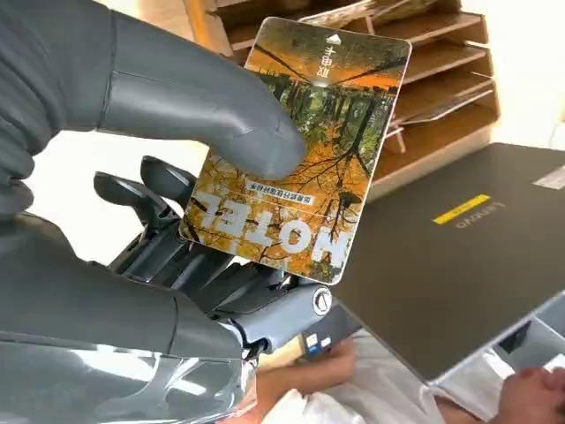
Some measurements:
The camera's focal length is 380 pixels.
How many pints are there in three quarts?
There are six pints in three quarts.
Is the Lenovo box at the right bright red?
No, the object with the Lenovo logo is dark grey or black, not bright red.
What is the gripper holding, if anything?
It is holding a card with a picture of autumn trees on it.
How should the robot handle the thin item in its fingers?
Pinch it gently near its edges or flat faces, without bending it.
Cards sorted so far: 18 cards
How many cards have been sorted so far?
18 cards
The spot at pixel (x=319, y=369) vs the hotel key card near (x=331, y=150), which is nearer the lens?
hotel key card near (x=331, y=150)
